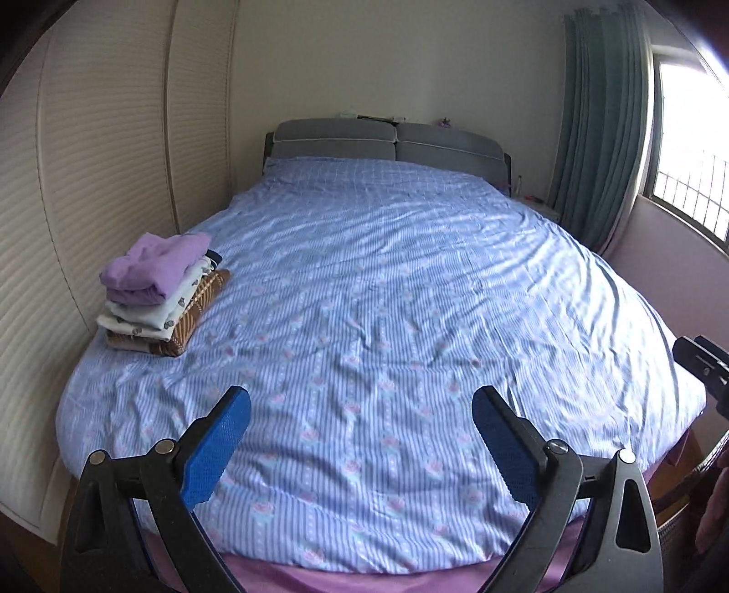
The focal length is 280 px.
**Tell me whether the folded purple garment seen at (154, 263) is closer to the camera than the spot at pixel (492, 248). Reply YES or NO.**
YES

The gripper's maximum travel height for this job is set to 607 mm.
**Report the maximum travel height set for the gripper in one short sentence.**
The gripper's maximum travel height is set to 607 mm.

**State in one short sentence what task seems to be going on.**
A gripper seems to be tidying a bedroom, perhaps handling the folded items on the bed.

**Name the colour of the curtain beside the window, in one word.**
Green

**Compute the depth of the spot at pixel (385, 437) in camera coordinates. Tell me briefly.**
Its depth is about 33.3 centimetres.

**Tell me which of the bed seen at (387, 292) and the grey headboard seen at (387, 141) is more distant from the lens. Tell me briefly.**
The grey headboard is the farther one.

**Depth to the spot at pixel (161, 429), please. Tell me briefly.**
Around 30.0 centimetres.

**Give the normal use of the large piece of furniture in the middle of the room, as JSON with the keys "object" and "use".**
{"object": "bed", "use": "sleeping or resting"}

